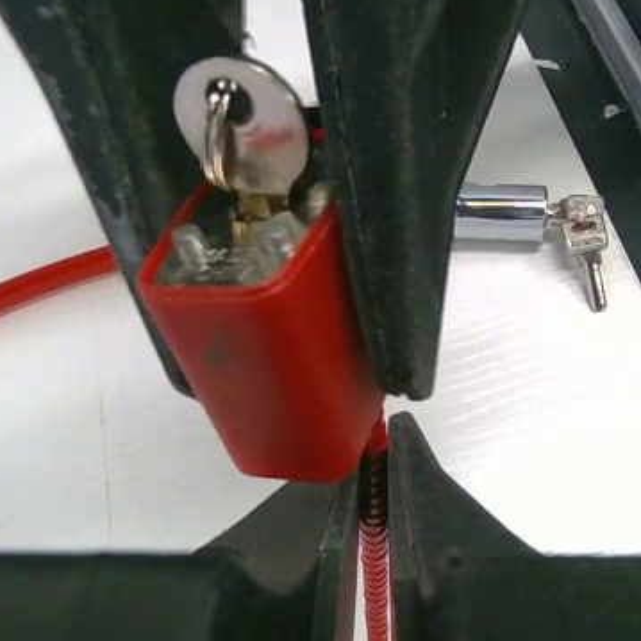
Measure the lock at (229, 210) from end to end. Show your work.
Real size ~ 4.8 cm
Endpoints: (195, 64), (293, 479)
Size in pixels = sqrt((293 - 195)**2 + (479 - 64)**2) = 426 px
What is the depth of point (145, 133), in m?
0.074
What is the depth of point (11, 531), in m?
0.279
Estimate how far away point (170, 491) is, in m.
0.280
